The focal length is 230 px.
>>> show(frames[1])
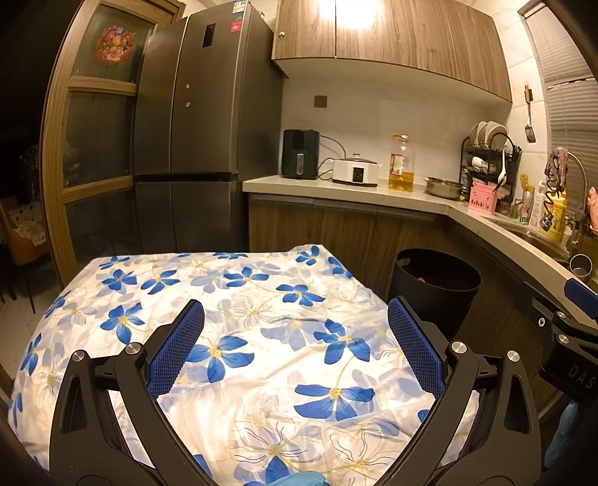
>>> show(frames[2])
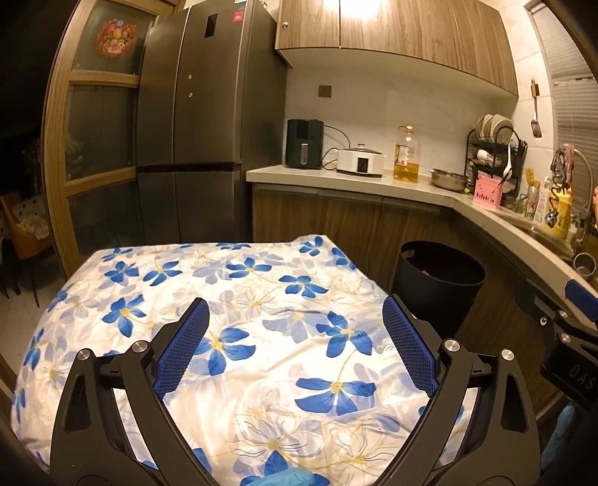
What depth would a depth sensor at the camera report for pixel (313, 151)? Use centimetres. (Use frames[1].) It's 130.9 centimetres away.
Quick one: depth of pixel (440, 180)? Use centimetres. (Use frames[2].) Pixel (440, 180) sits about 115.4 centimetres away.
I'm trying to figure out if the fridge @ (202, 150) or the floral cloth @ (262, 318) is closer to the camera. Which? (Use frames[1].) It looks like the floral cloth is nearer.
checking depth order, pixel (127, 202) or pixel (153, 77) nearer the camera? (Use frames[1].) Pixel (153, 77) is closer to the camera.
